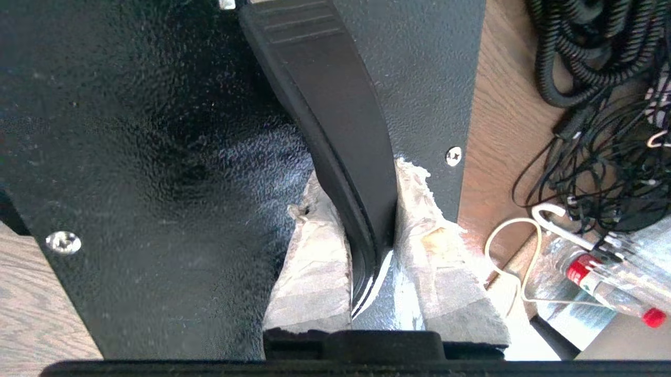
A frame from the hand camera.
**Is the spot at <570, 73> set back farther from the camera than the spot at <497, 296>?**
no

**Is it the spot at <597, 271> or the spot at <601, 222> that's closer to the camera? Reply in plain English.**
the spot at <597, 271>

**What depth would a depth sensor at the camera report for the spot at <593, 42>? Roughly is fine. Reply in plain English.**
Looks like 19 in.

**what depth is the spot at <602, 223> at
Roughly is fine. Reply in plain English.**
27 in or so.

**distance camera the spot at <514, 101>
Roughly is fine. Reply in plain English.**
Roughly 20 in.

